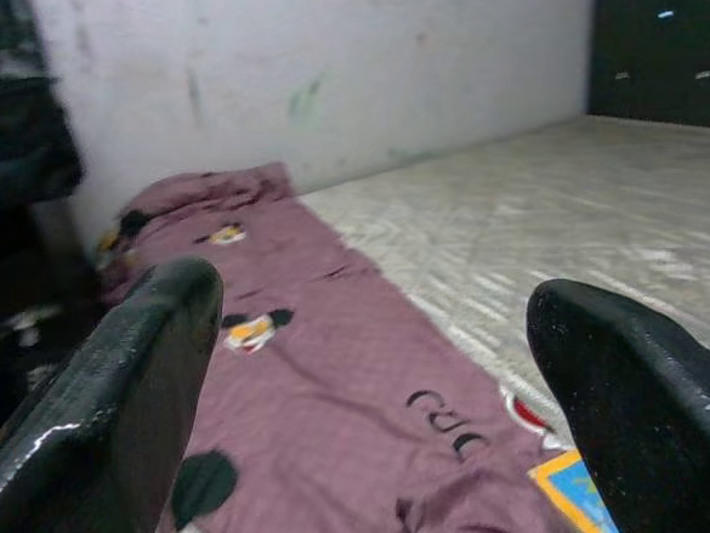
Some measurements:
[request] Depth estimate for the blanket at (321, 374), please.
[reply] That's 675 mm.
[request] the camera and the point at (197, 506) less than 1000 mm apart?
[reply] Yes
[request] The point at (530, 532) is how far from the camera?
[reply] About 396 mm from the camera.
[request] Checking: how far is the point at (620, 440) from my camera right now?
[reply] It's roughly 75 mm from the lens.
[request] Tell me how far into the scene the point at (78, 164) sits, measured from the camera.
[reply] Somewhere near 960 mm.
